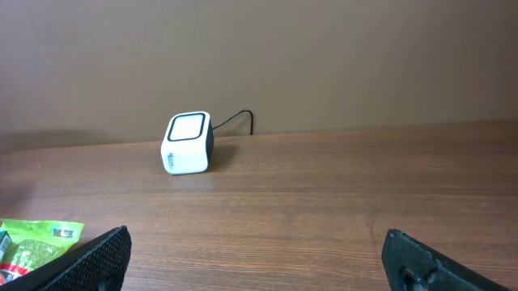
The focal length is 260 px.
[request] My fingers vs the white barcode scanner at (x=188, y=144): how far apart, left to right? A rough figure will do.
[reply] Left 13 cm.
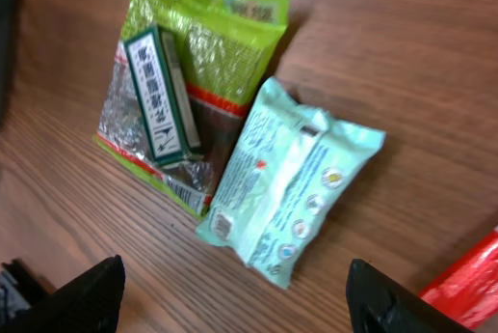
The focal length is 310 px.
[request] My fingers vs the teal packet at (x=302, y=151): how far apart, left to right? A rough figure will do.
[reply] Right 4 cm.
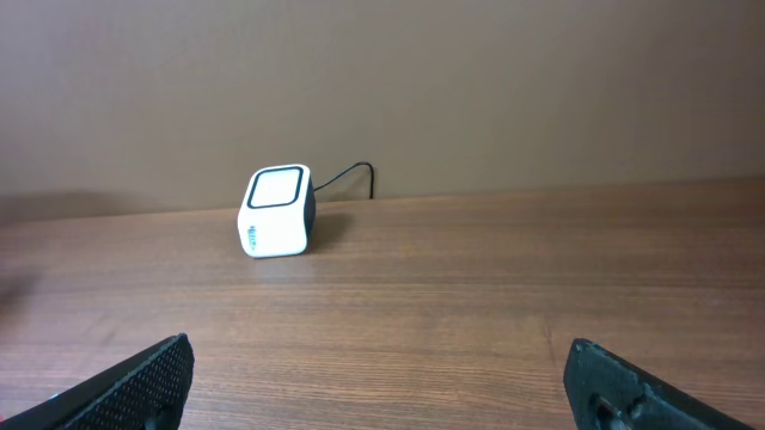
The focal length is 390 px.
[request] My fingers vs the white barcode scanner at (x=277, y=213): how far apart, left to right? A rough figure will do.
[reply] Left 13 cm.
